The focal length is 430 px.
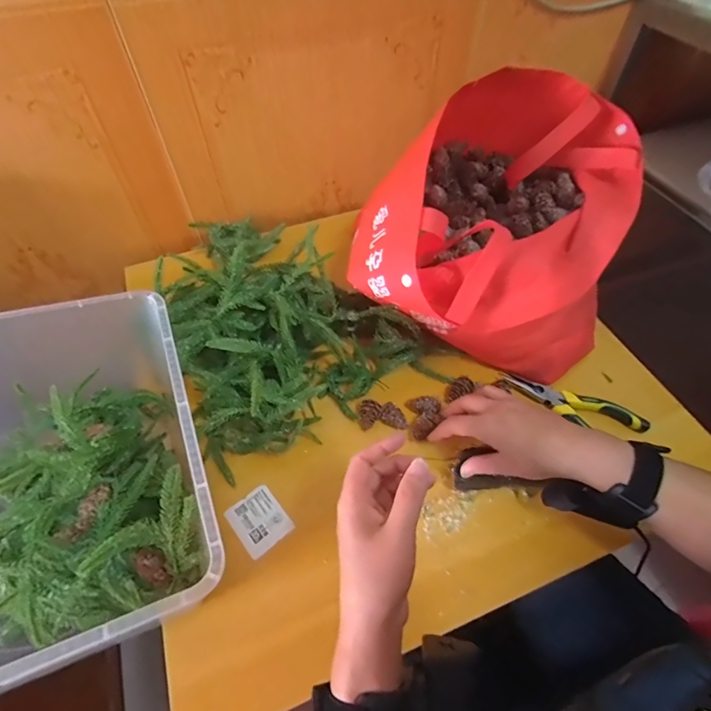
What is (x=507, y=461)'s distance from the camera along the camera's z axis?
38.7 cm

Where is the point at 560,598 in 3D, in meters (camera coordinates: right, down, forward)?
(0.214, 0.255, 0.451)

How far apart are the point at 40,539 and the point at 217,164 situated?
497 mm

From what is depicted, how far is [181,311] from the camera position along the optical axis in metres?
0.496

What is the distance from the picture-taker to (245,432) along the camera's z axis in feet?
1.546

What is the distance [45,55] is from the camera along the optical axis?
457 mm

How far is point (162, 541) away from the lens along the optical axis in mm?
340

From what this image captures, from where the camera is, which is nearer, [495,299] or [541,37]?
[495,299]

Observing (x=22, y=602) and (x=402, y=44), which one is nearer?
(x=22, y=602)

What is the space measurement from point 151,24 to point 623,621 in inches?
31.34

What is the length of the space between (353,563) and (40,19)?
1.946ft

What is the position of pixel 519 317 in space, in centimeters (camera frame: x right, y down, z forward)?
(16.9, -3.9, 44.4)

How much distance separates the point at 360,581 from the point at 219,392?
0.267 metres

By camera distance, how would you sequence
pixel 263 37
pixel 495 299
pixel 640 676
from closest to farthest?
pixel 640 676 < pixel 495 299 < pixel 263 37

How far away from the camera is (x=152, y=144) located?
561 millimetres

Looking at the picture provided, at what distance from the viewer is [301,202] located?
0.694 m

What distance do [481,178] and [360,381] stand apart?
1.107 ft

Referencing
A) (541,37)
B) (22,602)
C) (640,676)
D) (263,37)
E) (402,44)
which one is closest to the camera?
(640,676)

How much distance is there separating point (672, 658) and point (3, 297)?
2.784 feet

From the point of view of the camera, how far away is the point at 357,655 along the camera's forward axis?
0.254 meters

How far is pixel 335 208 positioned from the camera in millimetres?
727

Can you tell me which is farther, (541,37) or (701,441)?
(541,37)

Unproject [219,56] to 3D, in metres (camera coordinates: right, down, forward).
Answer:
(-0.161, -0.354, 0.511)
